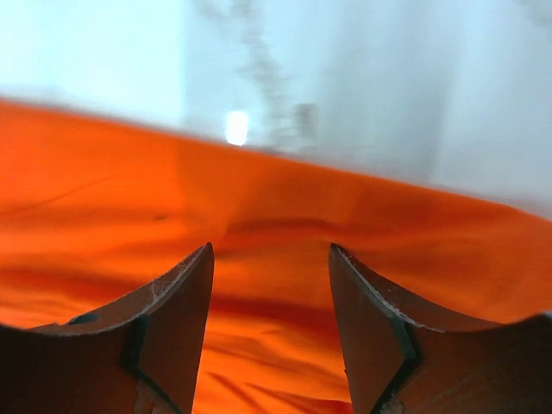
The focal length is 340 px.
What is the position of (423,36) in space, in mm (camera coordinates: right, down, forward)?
(53, -61, 120)

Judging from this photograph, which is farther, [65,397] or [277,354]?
[277,354]

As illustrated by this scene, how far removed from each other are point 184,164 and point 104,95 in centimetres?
5.0

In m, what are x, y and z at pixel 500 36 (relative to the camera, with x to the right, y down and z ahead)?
(0.077, -0.059, 0.114)

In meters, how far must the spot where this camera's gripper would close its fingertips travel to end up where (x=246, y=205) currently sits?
0.03

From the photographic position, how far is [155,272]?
0.580 feet

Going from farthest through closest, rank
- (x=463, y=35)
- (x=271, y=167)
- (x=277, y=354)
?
(x=277, y=354) → (x=271, y=167) → (x=463, y=35)

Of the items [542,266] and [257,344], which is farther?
[257,344]

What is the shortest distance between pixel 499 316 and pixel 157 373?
0.454 feet

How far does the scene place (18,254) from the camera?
194mm

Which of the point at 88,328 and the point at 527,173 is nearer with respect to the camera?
the point at 88,328

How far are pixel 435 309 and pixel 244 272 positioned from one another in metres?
0.10

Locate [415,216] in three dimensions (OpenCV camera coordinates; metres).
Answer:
(0.058, 0.004, 0.138)

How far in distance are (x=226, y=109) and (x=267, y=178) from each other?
35 millimetres

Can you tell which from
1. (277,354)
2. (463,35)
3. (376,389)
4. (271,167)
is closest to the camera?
(376,389)

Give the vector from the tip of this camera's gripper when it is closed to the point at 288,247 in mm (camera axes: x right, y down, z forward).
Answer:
(8, -3, 7)

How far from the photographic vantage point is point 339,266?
0.13 meters

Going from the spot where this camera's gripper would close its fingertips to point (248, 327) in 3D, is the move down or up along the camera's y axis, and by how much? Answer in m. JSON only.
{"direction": "down", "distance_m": 0.040}

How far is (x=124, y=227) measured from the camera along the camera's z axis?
0.568ft

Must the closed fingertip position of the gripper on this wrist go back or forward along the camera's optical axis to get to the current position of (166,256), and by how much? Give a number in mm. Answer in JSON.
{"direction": "forward", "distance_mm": 24}

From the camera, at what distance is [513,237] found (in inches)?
5.14

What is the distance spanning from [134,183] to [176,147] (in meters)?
0.03

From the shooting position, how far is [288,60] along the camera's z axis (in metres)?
0.13

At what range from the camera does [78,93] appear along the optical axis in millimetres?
160

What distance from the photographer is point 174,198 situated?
0.537ft

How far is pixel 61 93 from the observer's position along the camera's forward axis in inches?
6.40

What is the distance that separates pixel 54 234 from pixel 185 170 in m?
0.09
